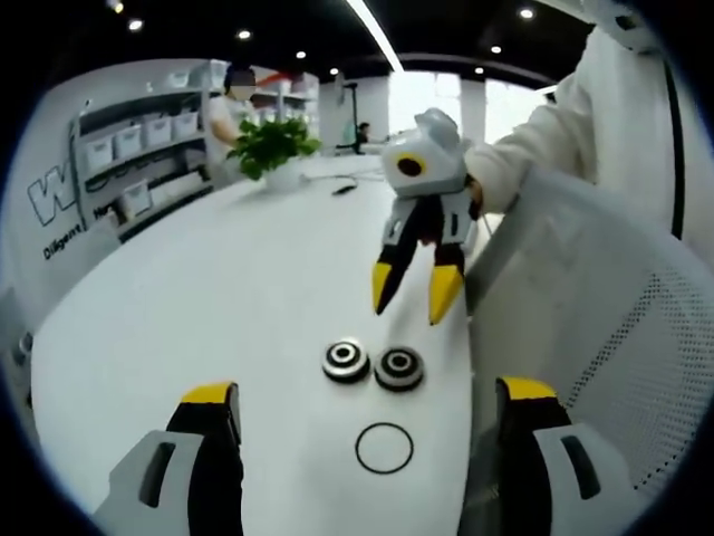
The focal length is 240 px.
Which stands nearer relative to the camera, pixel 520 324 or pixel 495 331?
pixel 520 324

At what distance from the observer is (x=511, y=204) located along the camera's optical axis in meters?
0.27

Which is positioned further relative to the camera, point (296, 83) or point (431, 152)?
point (296, 83)

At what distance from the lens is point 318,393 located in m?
0.19

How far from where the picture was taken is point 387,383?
0.18m

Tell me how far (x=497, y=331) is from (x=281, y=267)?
12.72 inches

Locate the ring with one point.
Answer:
(385, 448)

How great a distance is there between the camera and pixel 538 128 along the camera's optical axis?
0.23m

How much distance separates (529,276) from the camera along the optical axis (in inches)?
8.31

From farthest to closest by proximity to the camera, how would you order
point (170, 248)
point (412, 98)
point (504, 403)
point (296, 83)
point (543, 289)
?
point (412, 98) → point (296, 83) → point (170, 248) → point (543, 289) → point (504, 403)

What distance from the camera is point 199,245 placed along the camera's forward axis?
478 millimetres

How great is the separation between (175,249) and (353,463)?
0.62 meters

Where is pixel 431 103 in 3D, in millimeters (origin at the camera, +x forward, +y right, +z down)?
(3570, 1297, -3279)

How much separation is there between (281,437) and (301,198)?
688mm

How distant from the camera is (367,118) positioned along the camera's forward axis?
3.92m

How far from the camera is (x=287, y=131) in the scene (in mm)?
709

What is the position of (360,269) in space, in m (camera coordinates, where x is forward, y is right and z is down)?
(0.351, -0.004, -0.007)

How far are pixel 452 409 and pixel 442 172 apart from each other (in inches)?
8.22
